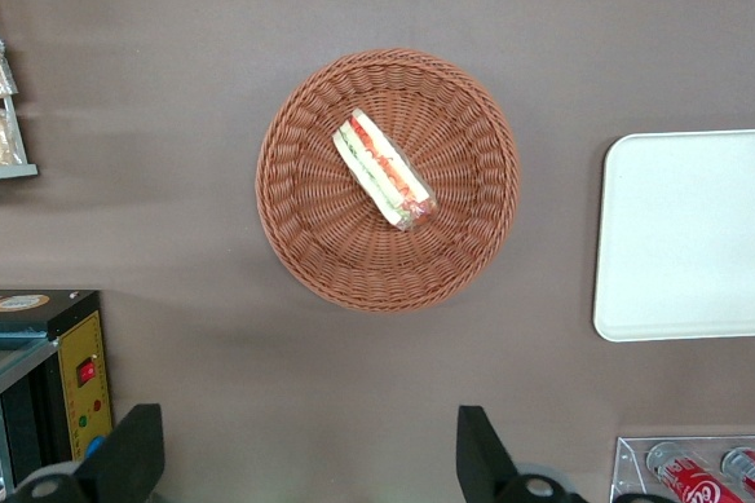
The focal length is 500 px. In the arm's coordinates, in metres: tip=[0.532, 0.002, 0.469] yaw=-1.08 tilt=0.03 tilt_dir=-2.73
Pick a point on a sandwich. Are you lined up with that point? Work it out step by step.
Sandwich: at (382, 170)
Where the gripper would land: (339, 223)
Offset right in the image ~ 0.046 m
Offset up in the image ~ 0.066 m
Image right, in the arm's axes = (cos(yaw), sin(yaw)) = (cos(-1.08), sin(-1.08)) = (0.471, -0.882)
Image up, in the arm's axes = (-sin(yaw), cos(yaw)) = (0.882, 0.471)
Move = offset right * image right + offset up * image up = 0.046 * (0.471, -0.882) + 0.066 * (0.882, 0.471) = (0.080, -0.009) m
Target = tip + move = (0.532, 0.002) + (0.080, -0.009) = (0.612, -0.007) m
Distance to move = sqrt(0.080**2 + (-0.009)**2) = 0.081 m
Lined up (within 0.02 m)? 0.081 >= 0.02, so no
